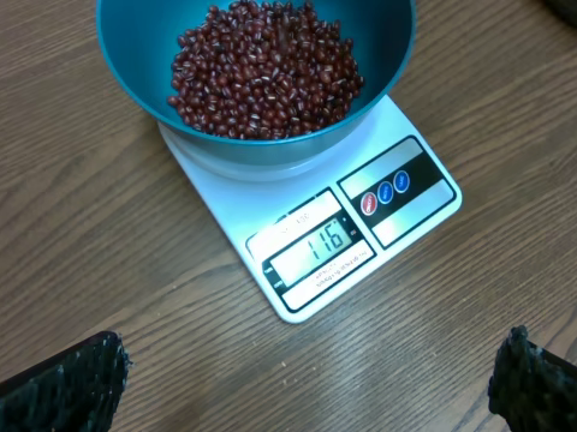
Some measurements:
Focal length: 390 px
[INFO] estimated depth of pixel (35,378): 3 inches.
[INFO] the beans at (261,66) depth: 10 inches.
[INFO] the display at (317,244) depth from viewpoint: 10 inches.
[INFO] sensor-to-pixel (465,269) distance: 10 inches.
[INFO] farther target (pixel (113,359), pixel (560,340)): Pixel (560,340).
[INFO] Distance (pixel (35,378), the beans at (261,66)): 8 inches.
[INFO] depth of pixel (176,115): 10 inches.
